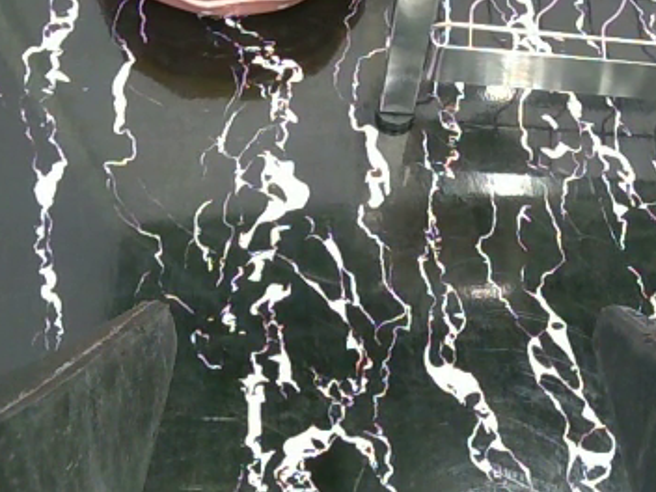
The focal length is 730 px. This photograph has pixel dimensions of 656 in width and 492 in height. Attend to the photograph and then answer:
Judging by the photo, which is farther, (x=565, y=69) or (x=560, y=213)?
(x=560, y=213)

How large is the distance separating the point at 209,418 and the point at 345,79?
0.688ft

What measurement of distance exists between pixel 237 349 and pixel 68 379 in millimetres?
272

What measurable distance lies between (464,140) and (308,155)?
0.09 metres

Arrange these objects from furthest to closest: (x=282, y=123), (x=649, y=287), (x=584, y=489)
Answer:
(x=282, y=123), (x=649, y=287), (x=584, y=489)

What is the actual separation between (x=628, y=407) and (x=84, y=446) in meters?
0.09

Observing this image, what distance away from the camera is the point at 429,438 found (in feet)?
1.18

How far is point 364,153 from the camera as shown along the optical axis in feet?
1.37

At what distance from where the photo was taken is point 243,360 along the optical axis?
1.221 ft

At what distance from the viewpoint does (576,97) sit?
0.43 meters

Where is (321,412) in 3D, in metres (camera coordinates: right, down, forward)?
(-0.003, 0.082, 0.363)

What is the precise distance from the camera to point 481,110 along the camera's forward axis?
0.43 meters

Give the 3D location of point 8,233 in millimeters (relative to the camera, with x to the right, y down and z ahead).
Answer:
(-166, -7, 396)

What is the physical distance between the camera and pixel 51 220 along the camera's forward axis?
1.310ft

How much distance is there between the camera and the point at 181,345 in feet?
1.23

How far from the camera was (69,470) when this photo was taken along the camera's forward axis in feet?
0.34

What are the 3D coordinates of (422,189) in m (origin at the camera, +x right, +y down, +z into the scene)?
(0.054, -0.032, 0.409)

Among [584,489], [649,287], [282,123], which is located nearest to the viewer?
[584,489]

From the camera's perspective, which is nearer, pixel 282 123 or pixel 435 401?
pixel 435 401

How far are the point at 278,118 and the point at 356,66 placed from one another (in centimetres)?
6.0

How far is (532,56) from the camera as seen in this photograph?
34.9cm

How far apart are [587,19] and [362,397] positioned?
0.937 ft

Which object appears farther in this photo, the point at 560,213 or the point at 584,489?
the point at 560,213
